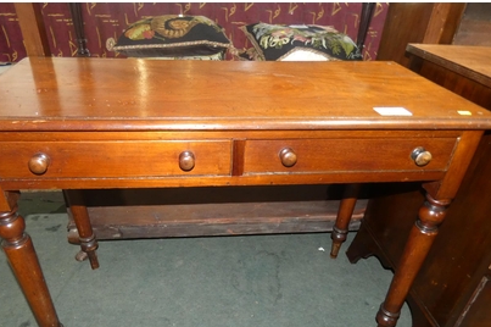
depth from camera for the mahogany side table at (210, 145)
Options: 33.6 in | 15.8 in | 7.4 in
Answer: 33.6 in
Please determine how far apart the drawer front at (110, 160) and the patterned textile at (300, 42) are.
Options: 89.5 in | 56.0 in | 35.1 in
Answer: 35.1 in
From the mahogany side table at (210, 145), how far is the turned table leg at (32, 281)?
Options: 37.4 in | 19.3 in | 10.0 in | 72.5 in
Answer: 19.3 in
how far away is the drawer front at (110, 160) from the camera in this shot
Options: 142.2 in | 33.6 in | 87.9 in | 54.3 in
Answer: 33.6 in
